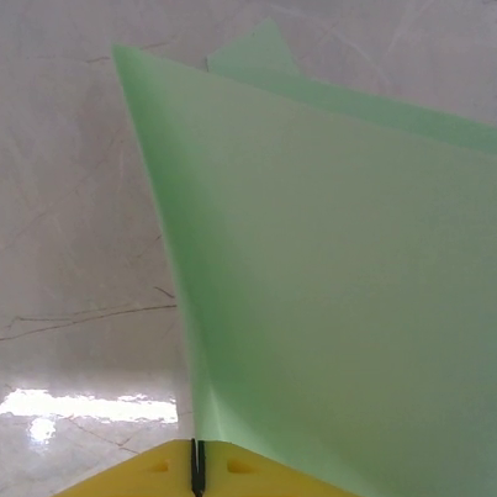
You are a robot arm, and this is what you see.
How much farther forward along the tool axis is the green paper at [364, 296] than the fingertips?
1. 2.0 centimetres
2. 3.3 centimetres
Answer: 2
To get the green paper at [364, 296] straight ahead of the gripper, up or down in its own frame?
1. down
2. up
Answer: 2
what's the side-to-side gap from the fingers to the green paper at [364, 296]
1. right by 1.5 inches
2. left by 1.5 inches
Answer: 1
